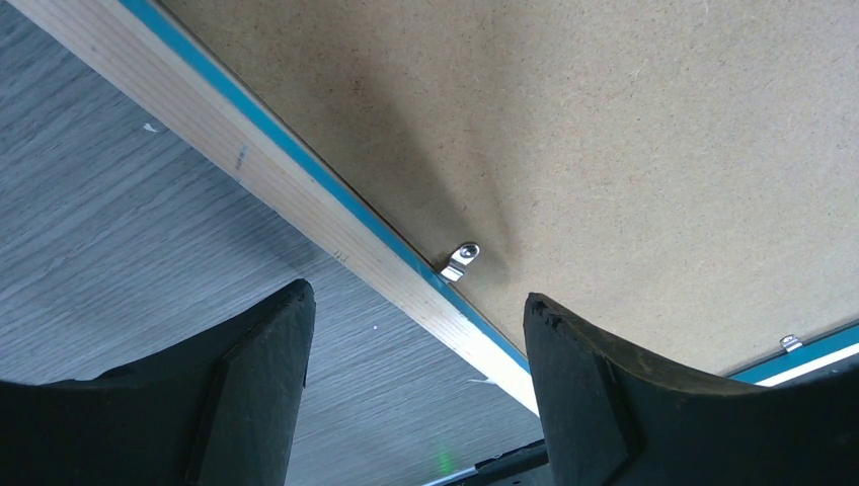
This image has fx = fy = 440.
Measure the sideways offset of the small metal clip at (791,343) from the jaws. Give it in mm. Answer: Right by 203 mm.
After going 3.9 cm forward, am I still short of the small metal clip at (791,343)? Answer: No.
